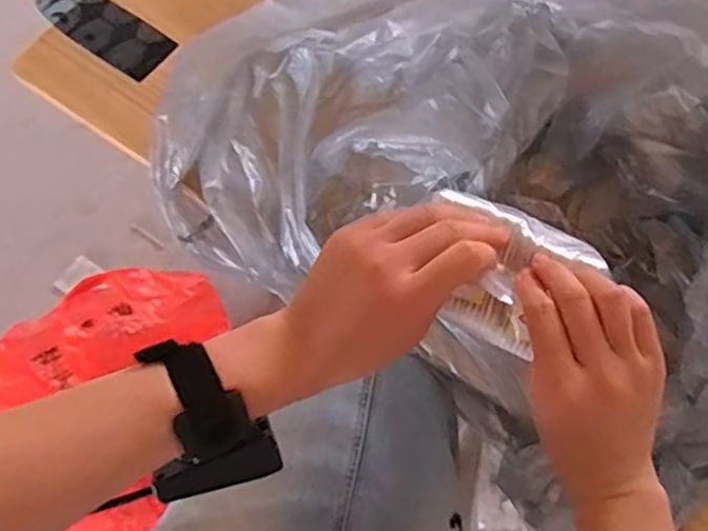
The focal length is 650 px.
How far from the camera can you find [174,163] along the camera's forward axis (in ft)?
1.973

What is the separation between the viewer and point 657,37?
1.692ft

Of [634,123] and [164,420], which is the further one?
[634,123]

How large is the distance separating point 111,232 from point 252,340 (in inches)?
35.86

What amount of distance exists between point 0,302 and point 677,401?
112.8 centimetres

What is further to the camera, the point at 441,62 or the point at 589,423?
the point at 441,62

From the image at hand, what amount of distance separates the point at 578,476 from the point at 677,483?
0.509ft

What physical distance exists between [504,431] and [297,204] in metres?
0.293

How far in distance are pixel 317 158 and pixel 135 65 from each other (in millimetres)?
288

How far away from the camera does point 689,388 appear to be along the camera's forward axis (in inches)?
16.79

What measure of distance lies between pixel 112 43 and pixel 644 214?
56.6 cm

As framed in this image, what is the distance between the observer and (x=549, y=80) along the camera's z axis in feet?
1.760

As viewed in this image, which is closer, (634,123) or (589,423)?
(589,423)

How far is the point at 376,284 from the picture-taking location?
343 millimetres

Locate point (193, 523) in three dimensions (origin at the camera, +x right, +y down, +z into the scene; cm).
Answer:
(-12.9, 21.4, 56.6)

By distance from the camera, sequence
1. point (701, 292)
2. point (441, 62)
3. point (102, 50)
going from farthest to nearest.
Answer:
point (102, 50), point (441, 62), point (701, 292)

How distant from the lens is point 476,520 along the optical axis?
96.3 cm

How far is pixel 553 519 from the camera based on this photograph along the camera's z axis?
19.66 inches

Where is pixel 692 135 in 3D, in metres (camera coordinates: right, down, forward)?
(0.279, -0.107, 0.502)

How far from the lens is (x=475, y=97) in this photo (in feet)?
1.534

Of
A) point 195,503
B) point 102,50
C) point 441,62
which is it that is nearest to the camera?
point 441,62

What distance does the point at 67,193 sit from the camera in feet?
4.096

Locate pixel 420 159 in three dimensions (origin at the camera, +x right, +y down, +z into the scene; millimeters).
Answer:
(56, -85, 518)
